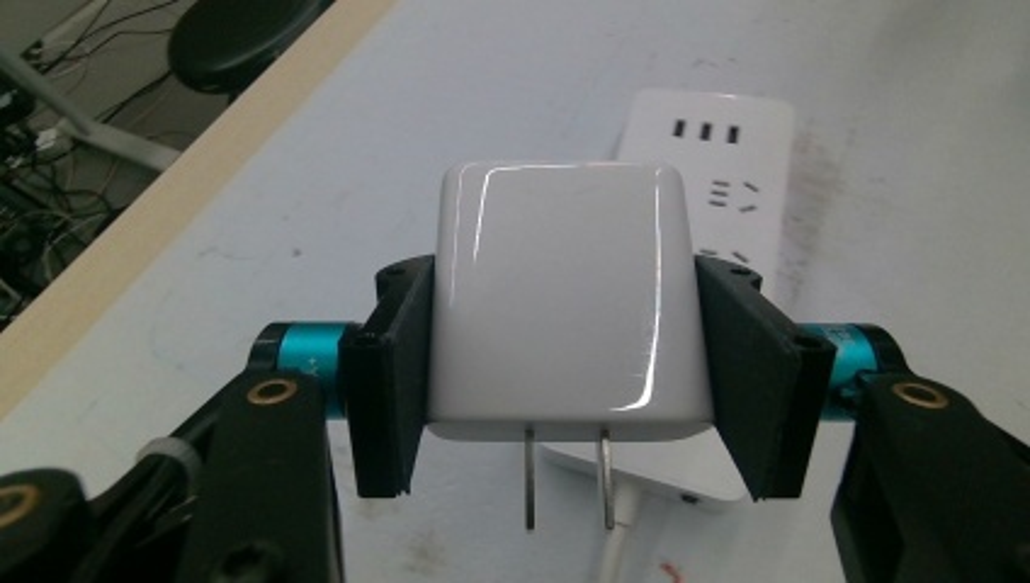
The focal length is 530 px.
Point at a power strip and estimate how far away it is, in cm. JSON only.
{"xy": [712, 134], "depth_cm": 28.2}
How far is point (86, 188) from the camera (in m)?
1.483
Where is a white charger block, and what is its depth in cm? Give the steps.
Location: (569, 338)
Edges: (436, 302), (698, 302)
Apparent span = 698 - 436 = 262 px
Actual span: about 4.9 cm
Distance = focal length * actual span / apparent span = 530 * 4.9 / 262 = 9.9 cm
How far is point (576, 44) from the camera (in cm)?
38.0
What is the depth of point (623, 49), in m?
0.369
